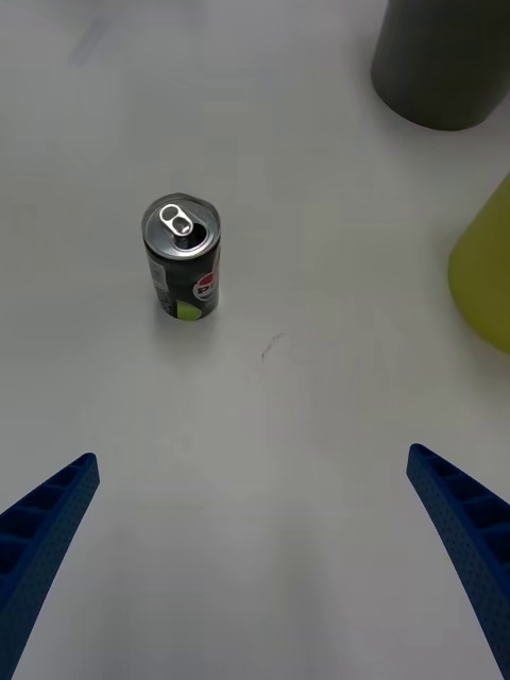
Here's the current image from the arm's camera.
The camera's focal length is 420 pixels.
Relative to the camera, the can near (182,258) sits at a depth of 26.5 centimetres.
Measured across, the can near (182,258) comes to 4.7 centimetres.
